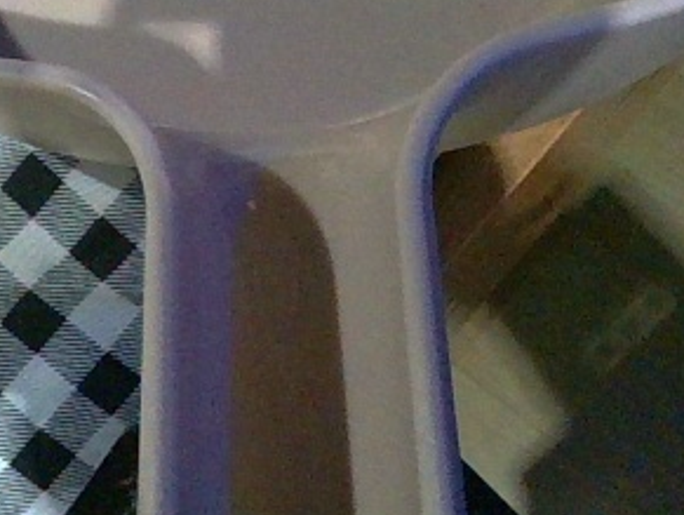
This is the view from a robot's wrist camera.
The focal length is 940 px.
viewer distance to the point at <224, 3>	17.2 cm.
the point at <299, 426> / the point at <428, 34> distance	9.4 cm.
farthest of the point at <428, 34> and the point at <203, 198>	The point at <428, 34>.
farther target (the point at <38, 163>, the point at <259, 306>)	The point at <38, 163>.
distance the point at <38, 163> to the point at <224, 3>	5.0 cm.
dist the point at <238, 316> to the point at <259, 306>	0.3 cm.
